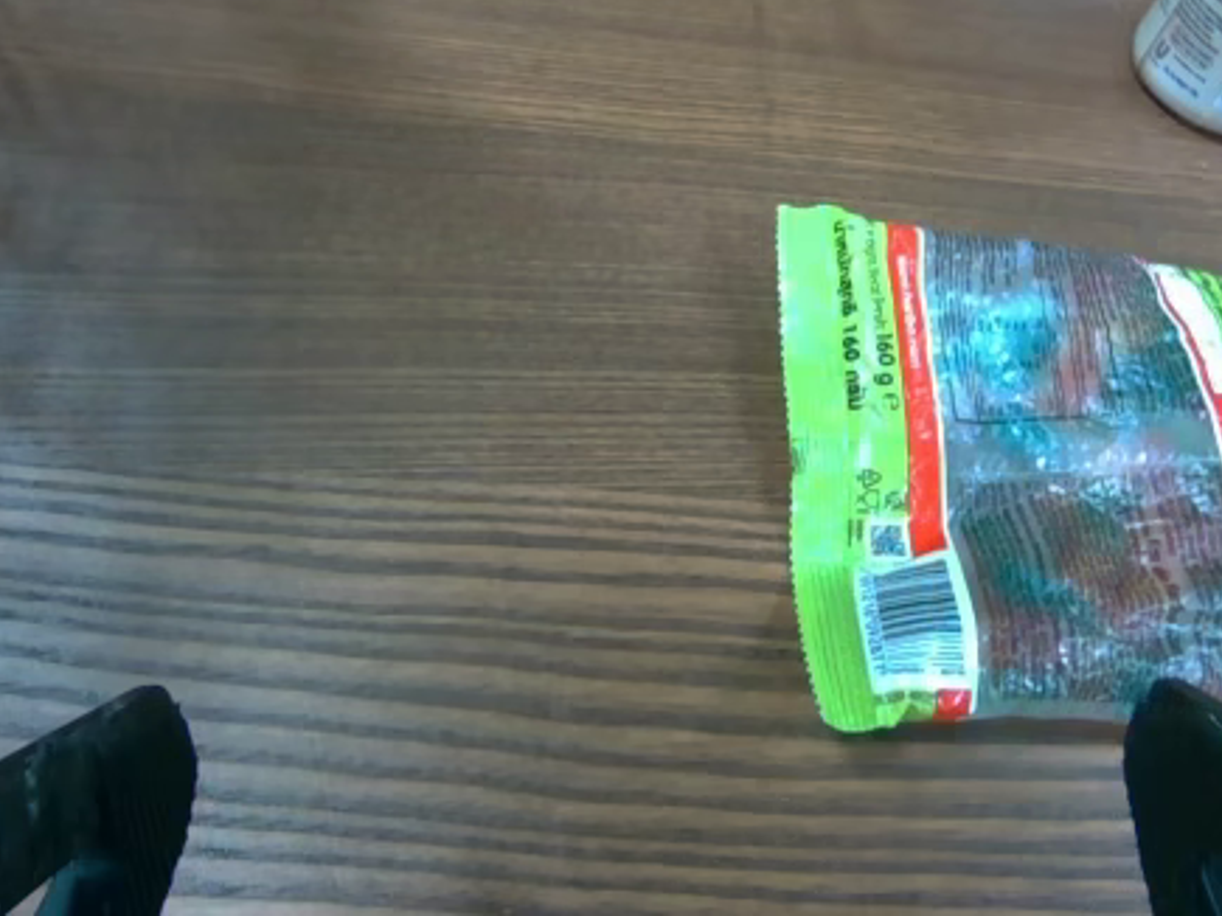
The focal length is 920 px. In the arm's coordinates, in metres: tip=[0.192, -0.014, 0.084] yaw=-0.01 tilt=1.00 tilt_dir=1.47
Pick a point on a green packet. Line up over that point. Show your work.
Green packet: at (1133, 476)
Spot straight below the gripper: (582, 835)
Error right in the picture ≈ 0.121 m
Error up in the picture ≈ 0.076 m
Picture right, in the arm's axes = (cos(yaw), sin(yaw)) = (cos(-0.01), sin(-0.01)) = (1.000, -0.010)
Picture up, in the arm's axes = (-sin(yaw), cos(yaw)) = (0.010, 1.000)
Move = error right × picture right + error up × picture up = 0.121 × (1.000, -0.010) + 0.076 × (0.010, 1.000) = (0.122, 0.075) m
Target = tip + move = (0.192, -0.014) + (0.122, 0.075) = (0.314, 0.061) m
Length of the move = √(0.122² + 0.075²) = 0.143 m
Already lined up (within 0.02 m)? 0.143 ≥ 0.02, so no
